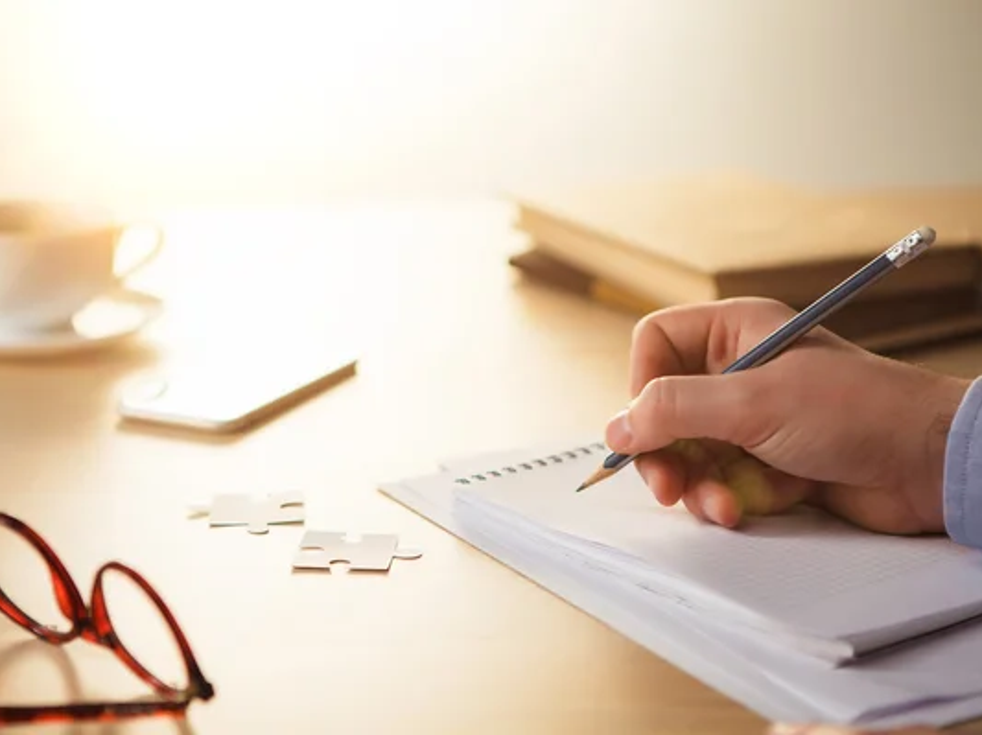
| the pencil @ (806, 323)_width | 8 millimeters |
| nearer of the stack of books @ (765, 251) and the pencil @ (806, 323) | the pencil |
| the white coffee cup @ (34, 258) depth (from camera) | 1243 millimeters |
| the white jigsaw puzzle piece @ (350, 551) max extent | 52 millimeters |
| the white smartphone @ (229, 395) depth from viewpoint | 1180 millimeters |
